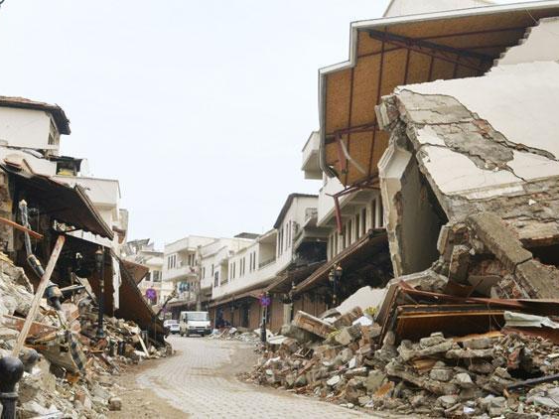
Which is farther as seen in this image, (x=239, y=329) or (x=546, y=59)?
(x=239, y=329)

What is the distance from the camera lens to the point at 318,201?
3742cm

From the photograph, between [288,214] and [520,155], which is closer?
[520,155]

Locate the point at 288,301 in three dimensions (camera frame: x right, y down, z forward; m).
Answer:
(0.48, 4.93, 35.07)

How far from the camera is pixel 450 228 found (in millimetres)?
11722

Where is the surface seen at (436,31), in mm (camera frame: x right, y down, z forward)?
(3984, -4527, 16675)

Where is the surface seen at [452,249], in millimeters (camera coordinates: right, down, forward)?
(3091, 720, 11754)

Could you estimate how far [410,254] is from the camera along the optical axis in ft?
54.0

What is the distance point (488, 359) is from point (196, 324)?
43392 millimetres

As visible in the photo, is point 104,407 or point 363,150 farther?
point 363,150

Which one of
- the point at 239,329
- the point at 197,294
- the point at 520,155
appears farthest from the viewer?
the point at 197,294

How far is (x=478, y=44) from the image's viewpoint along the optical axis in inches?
695

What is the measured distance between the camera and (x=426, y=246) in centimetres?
1731

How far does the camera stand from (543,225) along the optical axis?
11.5 meters

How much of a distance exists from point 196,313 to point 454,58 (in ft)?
128

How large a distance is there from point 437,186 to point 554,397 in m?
5.56

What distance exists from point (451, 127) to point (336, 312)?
838cm

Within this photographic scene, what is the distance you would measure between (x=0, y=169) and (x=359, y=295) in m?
11.5

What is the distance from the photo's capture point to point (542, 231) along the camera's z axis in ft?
37.6

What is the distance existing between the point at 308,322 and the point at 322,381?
14.8 ft

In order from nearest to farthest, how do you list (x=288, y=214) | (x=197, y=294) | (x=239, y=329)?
(x=288, y=214)
(x=239, y=329)
(x=197, y=294)

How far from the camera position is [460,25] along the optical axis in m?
16.4

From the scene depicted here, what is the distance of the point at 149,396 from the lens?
1235 centimetres
